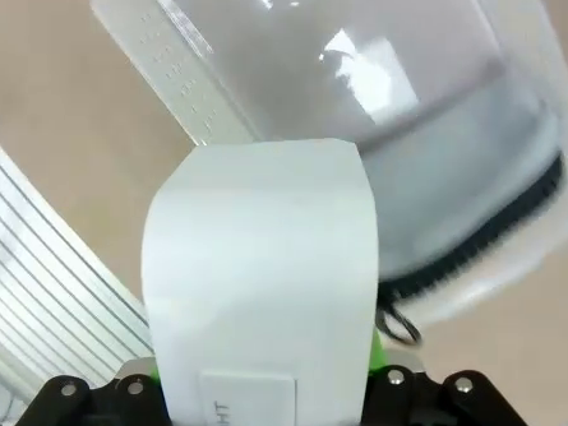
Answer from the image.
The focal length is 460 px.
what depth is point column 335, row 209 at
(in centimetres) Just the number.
8.9
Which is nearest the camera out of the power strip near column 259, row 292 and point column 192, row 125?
power strip near column 259, row 292
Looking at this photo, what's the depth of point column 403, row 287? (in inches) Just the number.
10.5
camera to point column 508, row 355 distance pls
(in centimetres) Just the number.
44.3
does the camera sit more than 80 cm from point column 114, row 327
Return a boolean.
false
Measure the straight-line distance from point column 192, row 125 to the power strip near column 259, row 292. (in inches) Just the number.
7.2
